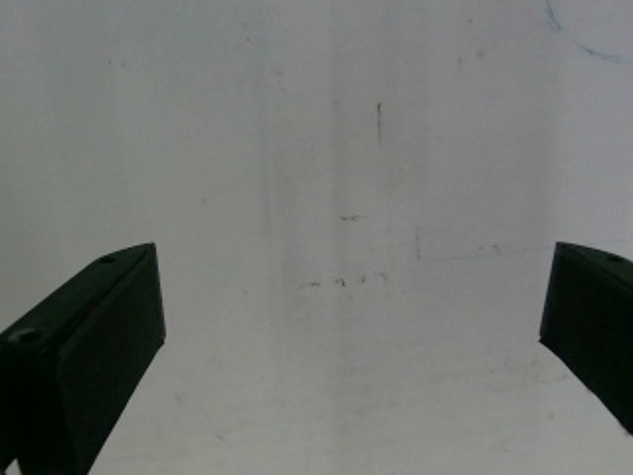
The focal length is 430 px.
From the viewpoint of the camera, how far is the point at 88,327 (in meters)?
0.067

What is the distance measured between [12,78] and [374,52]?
137 mm

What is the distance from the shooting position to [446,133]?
0.554 feet

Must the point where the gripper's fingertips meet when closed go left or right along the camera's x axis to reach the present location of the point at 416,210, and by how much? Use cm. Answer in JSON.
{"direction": "right", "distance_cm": 3.3}

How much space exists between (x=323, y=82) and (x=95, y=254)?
0.116 m

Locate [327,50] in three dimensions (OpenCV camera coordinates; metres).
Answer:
(0.004, -0.070, 0.160)

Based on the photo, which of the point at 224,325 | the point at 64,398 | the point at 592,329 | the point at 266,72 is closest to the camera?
the point at 64,398

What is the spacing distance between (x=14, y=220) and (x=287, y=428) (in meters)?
0.148

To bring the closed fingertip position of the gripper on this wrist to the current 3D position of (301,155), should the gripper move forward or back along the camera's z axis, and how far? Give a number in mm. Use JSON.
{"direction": "forward", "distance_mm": 57}

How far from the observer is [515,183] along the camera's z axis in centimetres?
17.4

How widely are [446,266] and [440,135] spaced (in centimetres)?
5.4

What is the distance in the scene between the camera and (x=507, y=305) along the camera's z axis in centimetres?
18.7

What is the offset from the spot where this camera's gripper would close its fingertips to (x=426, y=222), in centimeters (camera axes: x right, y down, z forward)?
(3.7, -1.3, 6.5)

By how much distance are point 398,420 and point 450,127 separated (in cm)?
13.2

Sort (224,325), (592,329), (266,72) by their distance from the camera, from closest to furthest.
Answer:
(592,329)
(266,72)
(224,325)

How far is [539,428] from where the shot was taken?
202 mm

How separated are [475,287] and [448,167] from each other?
0.176ft

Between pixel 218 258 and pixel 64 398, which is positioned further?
pixel 218 258

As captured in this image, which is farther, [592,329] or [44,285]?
[44,285]

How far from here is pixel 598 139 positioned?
171 mm

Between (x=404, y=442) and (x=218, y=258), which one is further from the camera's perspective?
(x=404, y=442)

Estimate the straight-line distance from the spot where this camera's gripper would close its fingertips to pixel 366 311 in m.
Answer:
0.079

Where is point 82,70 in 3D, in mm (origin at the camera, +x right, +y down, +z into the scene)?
(-88, -63, 160)

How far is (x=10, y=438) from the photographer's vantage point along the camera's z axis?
0.197ft

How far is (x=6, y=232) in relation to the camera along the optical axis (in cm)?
17.4

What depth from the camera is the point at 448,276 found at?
0.183 metres

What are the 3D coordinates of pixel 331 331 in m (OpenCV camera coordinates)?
(0.006, 0.041, 0.187)
